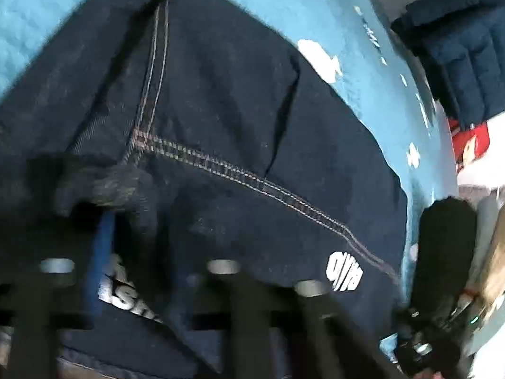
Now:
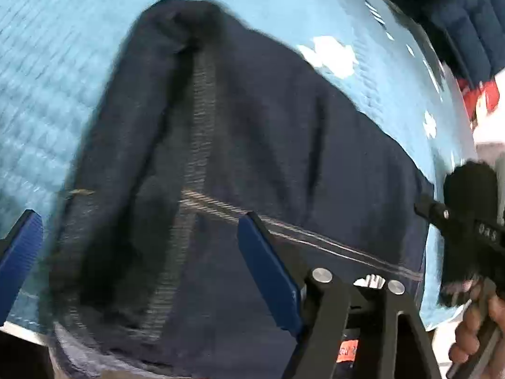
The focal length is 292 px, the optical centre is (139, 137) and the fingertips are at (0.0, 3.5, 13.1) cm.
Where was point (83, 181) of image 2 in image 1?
out of view
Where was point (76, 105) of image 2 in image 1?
[15, 51]
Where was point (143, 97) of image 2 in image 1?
[82, 49]
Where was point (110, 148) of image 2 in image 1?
[33, 93]
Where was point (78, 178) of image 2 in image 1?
out of view
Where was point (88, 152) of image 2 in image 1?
[10, 94]
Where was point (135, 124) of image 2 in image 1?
[66, 73]
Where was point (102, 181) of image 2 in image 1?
[15, 121]
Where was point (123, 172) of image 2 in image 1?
[39, 115]
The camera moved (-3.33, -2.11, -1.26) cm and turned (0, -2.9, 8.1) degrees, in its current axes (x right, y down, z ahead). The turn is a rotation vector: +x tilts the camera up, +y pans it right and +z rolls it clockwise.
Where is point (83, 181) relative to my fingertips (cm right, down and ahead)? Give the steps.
Same point in image 1: out of view, so can't triangulate
Estimated depth: about 14.4 cm
Right of the camera = (x - centre x) * depth / focal length = (83 - 139) * 14.4 / 292 = -2.8 cm
Down from the camera = (y - centre y) * depth / focal length = (181 - 137) * 14.4 / 292 = 2.2 cm
Offset = (right, down, depth) - fingertips = (-2.8, 2.2, 14.4) - (0.0, 3.5, 13.1) = (-2.8, -1.3, 1.3) cm
Between the fingers? no
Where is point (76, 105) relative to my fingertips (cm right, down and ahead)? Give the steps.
Same point in image 1: (15, 51)
Lens distortion: too large to triangulate
Estimated depth: about 17.2 cm
Right of the camera = (x - centre x) * depth / focal length = (76 - 139) * 17.2 / 292 = -3.7 cm
Down from the camera = (y - centre y) * depth / focal length = (105 - 137) * 17.2 / 292 = -1.9 cm
Offset = (right, down, depth) - fingertips = (-3.7, -1.9, 17.2) - (0.0, 3.5, 13.1) = (-3.7, -5.4, 4.1) cm
Between the fingers? no
